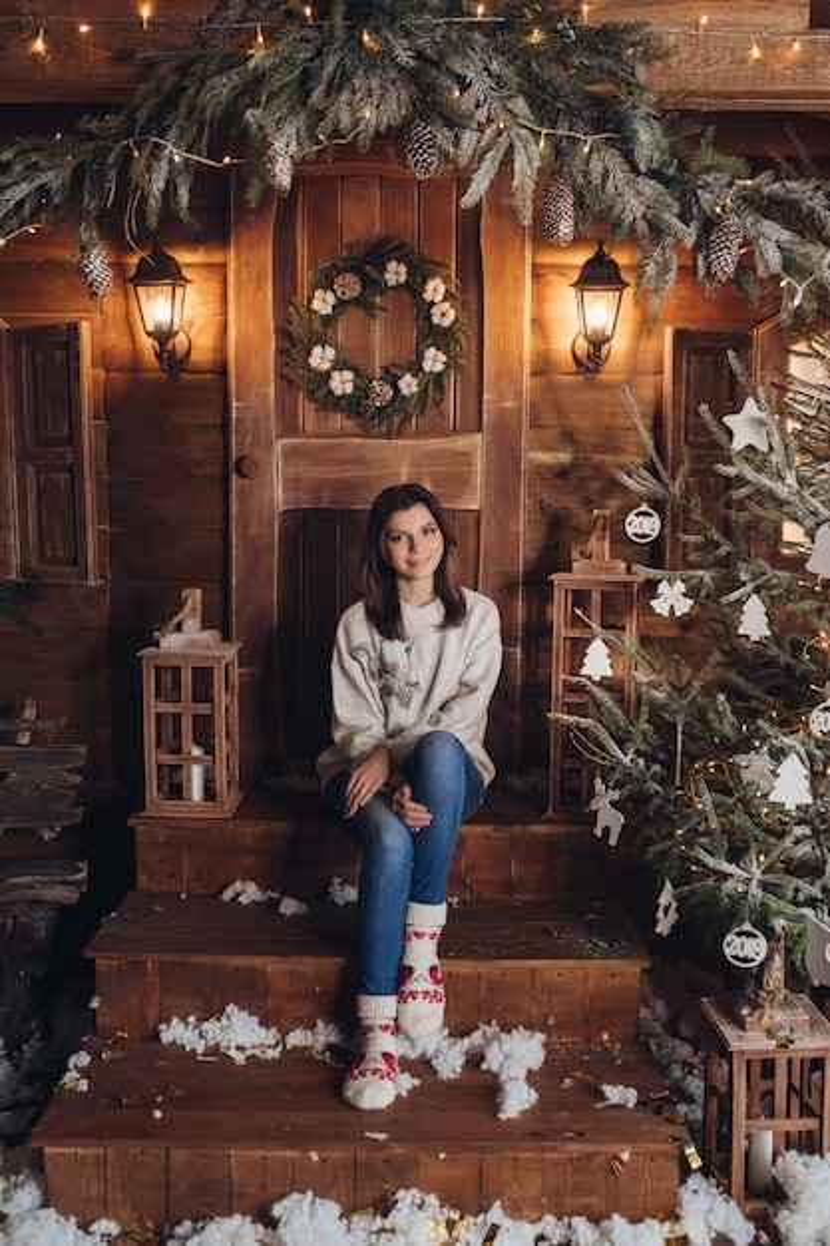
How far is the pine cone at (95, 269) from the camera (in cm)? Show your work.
Edges: (85, 242), (105, 298)
True size ≈ 17.7 cm
Apparent size = √((105 − 85)² + (298 − 242)²) = 59 px
Focal length ≈ 1180 px
Distance = focal length × true size ÷ apparent size = 1180 × 17.7 ÷ 59 = 354.0 cm
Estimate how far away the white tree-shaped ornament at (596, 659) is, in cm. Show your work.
Edges: (598, 636), (598, 682)
True size ≈ 13.6 cm
Apparent size = 682 − 636 = 46 px
Distance = focal length × true size ÷ apparent size = 1180 × 13.6 ÷ 46 = 348.9 cm
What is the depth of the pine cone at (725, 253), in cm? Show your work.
Edges: (730, 212), (718, 285)
True size ≈ 21.3 cm
Apparent size = √((730 − 718)² + (285 − 212)²) = 74 px
Distance = focal length × true size ÷ apparent size = 1180 × 21.3 ÷ 74 = 339.6 cm
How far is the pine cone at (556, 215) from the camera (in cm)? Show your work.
Edges: (558, 177), (558, 246)
True size ≈ 19.7 cm
Apparent size = 246 − 177 = 69 px
Distance = focal length × true size ÷ apparent size = 1180 × 19.7 ÷ 69 = 336.9 cm
